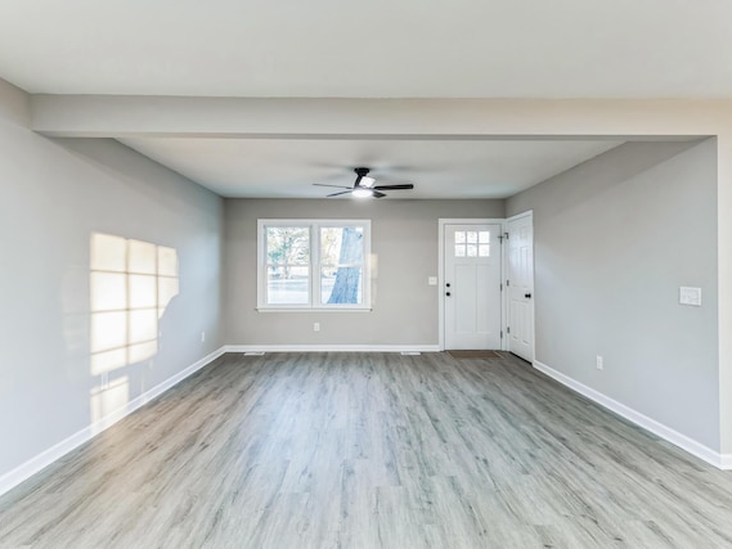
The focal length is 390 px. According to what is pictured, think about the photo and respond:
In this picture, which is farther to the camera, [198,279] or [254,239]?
[254,239]

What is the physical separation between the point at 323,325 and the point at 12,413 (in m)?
4.15

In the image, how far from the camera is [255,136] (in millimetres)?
2772

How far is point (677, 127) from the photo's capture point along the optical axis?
263cm

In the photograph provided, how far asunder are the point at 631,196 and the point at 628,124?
100 centimetres

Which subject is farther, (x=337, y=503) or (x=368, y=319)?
(x=368, y=319)

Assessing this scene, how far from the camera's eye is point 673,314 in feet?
9.77

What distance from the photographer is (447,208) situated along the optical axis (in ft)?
20.6

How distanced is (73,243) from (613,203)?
463cm

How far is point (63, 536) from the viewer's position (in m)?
1.96

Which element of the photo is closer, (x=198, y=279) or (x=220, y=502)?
(x=220, y=502)

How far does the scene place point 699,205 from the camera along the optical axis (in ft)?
8.99

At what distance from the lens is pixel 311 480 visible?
2474 mm

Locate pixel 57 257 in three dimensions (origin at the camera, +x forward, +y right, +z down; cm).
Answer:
(282, -222, -12)

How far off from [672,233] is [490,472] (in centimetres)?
228

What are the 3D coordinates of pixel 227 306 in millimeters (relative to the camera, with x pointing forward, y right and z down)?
(6218, -2213, 512)

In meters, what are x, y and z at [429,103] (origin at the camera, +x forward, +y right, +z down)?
(2.67, 0.43, -1.18)

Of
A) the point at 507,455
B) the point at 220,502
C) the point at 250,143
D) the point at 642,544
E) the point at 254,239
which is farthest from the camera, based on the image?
the point at 254,239

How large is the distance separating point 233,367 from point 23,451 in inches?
112

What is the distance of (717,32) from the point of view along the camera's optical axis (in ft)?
6.17

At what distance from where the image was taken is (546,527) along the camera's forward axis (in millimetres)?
2000

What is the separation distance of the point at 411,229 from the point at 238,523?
490 centimetres

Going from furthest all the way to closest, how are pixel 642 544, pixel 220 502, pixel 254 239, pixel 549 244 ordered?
pixel 254 239
pixel 549 244
pixel 220 502
pixel 642 544
